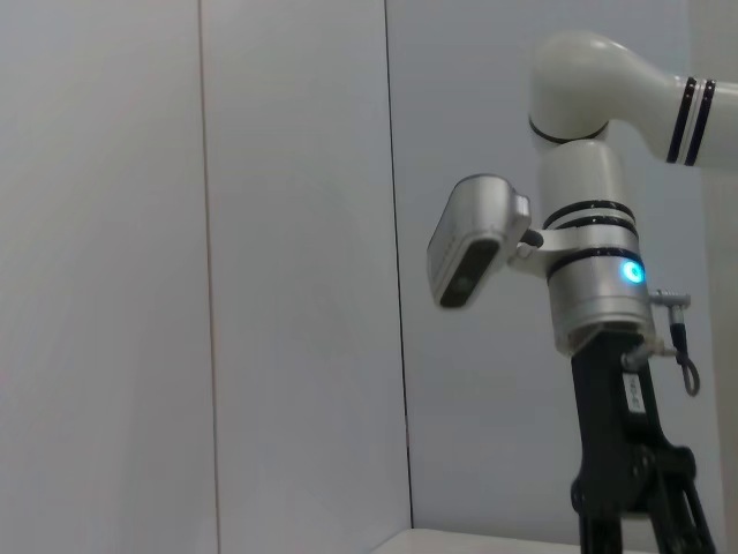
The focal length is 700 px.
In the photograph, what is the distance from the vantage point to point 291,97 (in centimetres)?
77.4

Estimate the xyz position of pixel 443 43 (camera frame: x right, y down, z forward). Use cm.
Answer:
(11.2, -32.5, 96.3)

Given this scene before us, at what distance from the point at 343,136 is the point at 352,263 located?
0.516ft

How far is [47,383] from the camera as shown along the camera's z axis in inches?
19.17

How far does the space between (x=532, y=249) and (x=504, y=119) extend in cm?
46.6

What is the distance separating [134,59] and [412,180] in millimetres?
468

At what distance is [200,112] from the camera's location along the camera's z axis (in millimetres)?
643

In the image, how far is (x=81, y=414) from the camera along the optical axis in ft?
1.670

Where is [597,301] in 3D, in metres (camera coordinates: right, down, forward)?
(0.161, 0.014, 0.481)

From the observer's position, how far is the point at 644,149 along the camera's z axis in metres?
0.873

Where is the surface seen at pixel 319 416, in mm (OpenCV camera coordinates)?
(-46, 149, 775)

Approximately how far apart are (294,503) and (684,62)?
69.2 cm

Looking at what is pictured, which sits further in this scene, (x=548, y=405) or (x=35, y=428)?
(x=548, y=405)

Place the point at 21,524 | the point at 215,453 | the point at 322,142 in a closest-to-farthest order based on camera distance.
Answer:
the point at 21,524
the point at 215,453
the point at 322,142

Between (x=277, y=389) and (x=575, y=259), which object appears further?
(x=277, y=389)

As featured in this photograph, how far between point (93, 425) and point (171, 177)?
0.708 ft

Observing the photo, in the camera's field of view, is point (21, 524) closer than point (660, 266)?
Yes

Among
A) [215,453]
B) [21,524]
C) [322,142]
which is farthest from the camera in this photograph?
[322,142]

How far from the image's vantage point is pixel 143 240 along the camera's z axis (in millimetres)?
571

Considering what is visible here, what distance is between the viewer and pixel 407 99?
974mm

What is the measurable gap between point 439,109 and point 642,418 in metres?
0.612

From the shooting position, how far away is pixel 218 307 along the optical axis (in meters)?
0.645

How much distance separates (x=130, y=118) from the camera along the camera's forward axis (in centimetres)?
56.9
